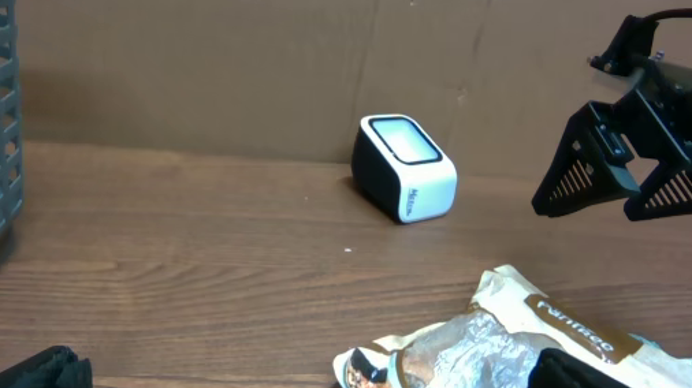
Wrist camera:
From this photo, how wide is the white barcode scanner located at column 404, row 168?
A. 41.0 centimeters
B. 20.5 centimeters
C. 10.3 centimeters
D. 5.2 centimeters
C. 10.3 centimeters
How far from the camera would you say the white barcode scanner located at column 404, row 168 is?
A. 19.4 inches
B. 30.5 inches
A. 19.4 inches
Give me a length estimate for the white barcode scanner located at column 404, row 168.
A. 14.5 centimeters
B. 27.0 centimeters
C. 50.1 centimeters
A. 14.5 centimeters
